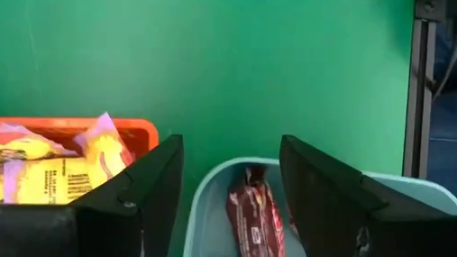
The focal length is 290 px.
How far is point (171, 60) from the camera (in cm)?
21.8
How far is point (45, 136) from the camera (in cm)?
16.3
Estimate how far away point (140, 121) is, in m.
0.15
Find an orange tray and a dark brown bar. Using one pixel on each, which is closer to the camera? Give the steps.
Orange tray: at (41, 125), depth ≈ 14.7 cm
Dark brown bar: at (255, 212), depth ≈ 18.0 cm
Compare the depths: 14.7 < 18.0
Closer: orange tray
